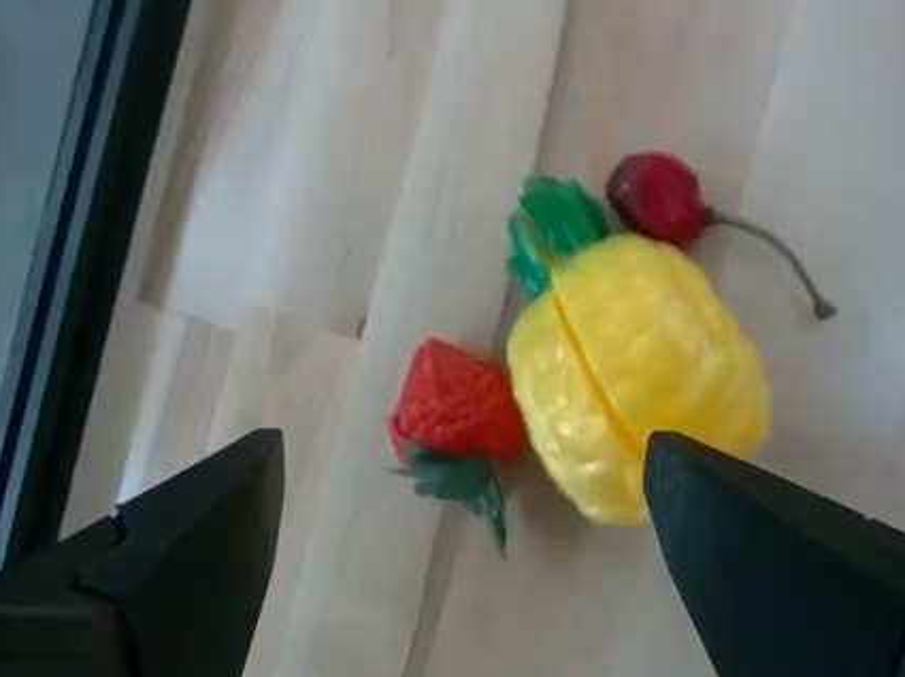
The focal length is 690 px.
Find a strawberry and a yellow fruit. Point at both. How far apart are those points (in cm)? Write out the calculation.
Strawberry: pixel (456, 428), depth: about 15.7 cm
Yellow fruit: pixel (633, 354), depth: about 12.7 cm
Offset across the image: about 3.5 cm
Depth offset = 15.7 - 12.7 = 3.0 cm
Total distance = sqrt(offset across the image^2 + depth offset^2) = sqrt(3.5^2 + 3.0^2) = 4.6 cm
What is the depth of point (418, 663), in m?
0.18
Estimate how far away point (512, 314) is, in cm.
18.2
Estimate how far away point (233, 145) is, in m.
0.23
